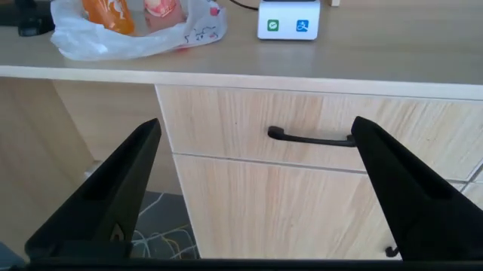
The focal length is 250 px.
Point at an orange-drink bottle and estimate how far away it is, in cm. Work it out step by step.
Pixel: (108, 11)
Edges: (88, 17), (130, 17)
Span in the image = 130 - 88 = 42 px
True span: about 6.1 cm
Depth = focal length * true span / span in the image = 250 * 6.1 / 42 = 36.3 cm
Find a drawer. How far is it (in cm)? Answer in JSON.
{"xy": [219, 119], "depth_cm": 36.1}
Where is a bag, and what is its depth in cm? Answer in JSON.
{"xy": [183, 37], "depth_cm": 35.4}
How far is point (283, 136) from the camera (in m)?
0.349
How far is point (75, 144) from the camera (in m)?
1.172
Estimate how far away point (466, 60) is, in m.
0.336
